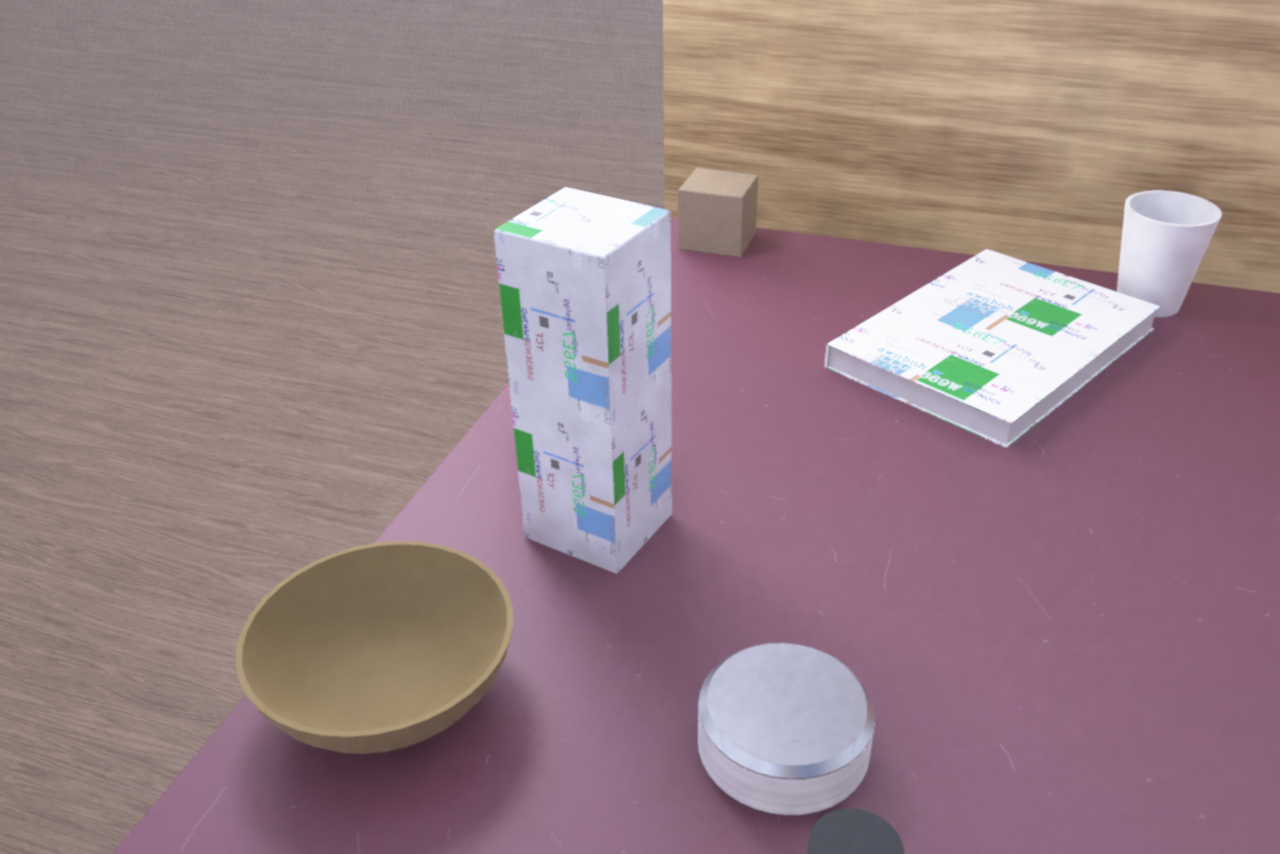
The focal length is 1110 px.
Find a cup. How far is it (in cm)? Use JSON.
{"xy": [1163, 246], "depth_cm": 87.5}
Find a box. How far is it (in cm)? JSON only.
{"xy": [589, 371], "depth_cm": 59.5}
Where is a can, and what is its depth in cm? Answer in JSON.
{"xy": [785, 728], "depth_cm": 52.5}
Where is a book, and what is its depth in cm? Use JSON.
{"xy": [992, 344], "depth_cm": 84.3}
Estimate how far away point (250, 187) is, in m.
3.03
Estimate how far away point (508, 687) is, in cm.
59.6
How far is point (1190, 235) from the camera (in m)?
0.86
